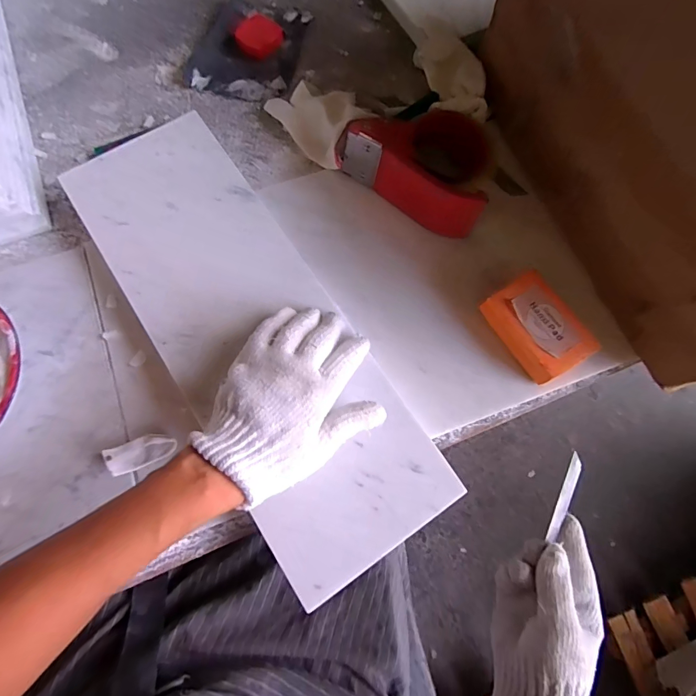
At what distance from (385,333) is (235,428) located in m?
0.177

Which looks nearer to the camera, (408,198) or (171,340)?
(171,340)

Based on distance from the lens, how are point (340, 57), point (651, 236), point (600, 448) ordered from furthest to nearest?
point (600, 448) > point (340, 57) > point (651, 236)

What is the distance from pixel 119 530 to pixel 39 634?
0.062m

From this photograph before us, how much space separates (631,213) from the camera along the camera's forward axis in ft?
1.071

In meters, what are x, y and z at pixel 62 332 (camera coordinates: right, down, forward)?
(-0.274, -0.015, 0.376)

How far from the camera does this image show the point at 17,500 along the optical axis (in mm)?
337

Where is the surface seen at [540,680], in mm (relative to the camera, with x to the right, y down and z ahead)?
(135, 232, 274)

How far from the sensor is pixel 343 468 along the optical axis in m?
0.318

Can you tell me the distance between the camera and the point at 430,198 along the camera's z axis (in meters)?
0.390

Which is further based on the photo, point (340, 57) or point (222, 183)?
point (340, 57)

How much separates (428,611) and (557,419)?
613 millimetres

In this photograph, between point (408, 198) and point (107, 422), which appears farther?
point (408, 198)

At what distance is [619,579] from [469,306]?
105.2 centimetres

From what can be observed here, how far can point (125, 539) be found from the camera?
0.232 m

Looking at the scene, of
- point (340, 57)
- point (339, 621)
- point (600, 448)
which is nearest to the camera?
point (339, 621)

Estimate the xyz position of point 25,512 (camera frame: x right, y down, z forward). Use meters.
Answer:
(-0.277, 0.141, 0.337)

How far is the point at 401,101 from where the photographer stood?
1.561 ft

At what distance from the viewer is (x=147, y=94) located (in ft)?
1.550

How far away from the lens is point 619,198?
328mm

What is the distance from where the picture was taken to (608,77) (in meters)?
0.298

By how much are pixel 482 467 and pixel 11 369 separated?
105.6cm

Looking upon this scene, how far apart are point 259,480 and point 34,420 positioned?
0.241 meters
